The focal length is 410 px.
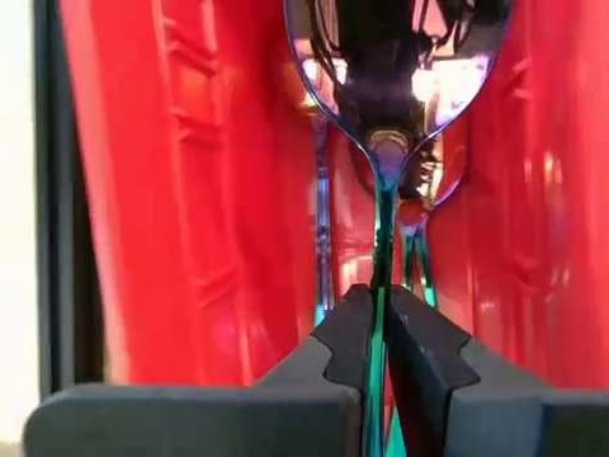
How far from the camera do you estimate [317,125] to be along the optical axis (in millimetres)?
169

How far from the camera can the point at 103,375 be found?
0.213 meters

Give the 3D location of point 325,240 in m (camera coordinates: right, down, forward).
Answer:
(0.009, 0.005, 0.169)

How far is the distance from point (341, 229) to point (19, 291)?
6.95 inches

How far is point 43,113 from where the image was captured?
21.0 cm

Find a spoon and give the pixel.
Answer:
(392, 76)

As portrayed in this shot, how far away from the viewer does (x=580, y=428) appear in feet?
0.109

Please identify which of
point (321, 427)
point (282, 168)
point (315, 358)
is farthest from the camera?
point (282, 168)

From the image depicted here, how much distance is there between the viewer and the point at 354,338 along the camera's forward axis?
0.238 feet

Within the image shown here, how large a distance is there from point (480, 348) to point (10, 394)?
10.25 inches

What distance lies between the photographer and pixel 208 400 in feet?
0.113

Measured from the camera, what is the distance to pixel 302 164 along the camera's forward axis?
0.172 metres

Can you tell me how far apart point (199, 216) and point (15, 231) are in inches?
6.01

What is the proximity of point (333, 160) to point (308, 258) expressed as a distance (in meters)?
0.042

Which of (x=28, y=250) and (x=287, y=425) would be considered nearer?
(x=287, y=425)

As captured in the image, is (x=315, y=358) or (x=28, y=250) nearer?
(x=315, y=358)

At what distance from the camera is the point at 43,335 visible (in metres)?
0.214

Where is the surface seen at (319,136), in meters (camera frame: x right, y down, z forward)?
(0.006, -0.038, 0.169)
